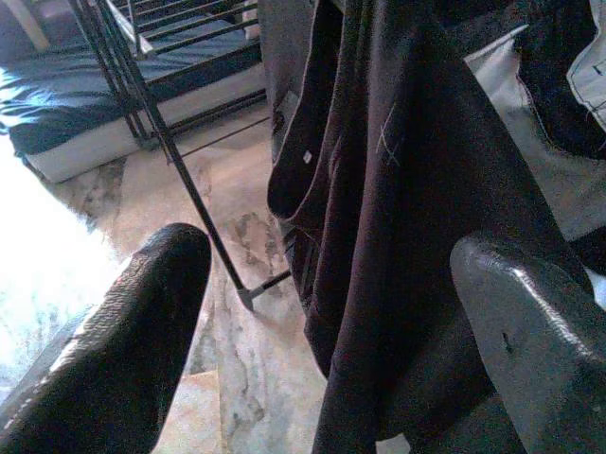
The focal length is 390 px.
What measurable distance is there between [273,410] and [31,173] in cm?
116.4

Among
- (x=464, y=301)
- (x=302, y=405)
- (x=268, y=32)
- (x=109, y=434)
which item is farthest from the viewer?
(x=302, y=405)

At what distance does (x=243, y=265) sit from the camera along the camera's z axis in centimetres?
101.0

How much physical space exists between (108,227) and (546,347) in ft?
3.957

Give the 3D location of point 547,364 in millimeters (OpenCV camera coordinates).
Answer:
(39, 23, 63)

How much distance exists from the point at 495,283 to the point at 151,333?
0.067m

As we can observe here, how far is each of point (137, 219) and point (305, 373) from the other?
663mm

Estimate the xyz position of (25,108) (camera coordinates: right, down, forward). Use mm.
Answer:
(-856, -354, 1169)

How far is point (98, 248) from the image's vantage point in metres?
1.054

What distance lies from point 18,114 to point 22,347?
69.8 cm

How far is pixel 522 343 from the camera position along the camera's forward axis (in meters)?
0.071

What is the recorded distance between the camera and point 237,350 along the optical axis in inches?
32.67

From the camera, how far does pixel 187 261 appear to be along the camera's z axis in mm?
84

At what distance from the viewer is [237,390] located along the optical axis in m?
0.775

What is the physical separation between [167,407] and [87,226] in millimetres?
1202

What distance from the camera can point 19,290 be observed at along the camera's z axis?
97.9 cm

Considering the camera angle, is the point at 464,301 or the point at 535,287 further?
the point at 464,301

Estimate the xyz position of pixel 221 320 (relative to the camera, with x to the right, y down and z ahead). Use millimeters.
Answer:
(-198, 215, 880)

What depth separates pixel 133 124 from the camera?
1260 mm

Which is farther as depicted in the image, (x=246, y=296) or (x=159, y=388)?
(x=246, y=296)

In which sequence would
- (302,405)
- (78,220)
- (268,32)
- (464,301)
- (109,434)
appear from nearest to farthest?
(109,434)
(464,301)
(268,32)
(302,405)
(78,220)

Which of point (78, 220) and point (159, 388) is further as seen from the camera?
point (78, 220)

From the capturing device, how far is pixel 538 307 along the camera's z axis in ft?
0.217
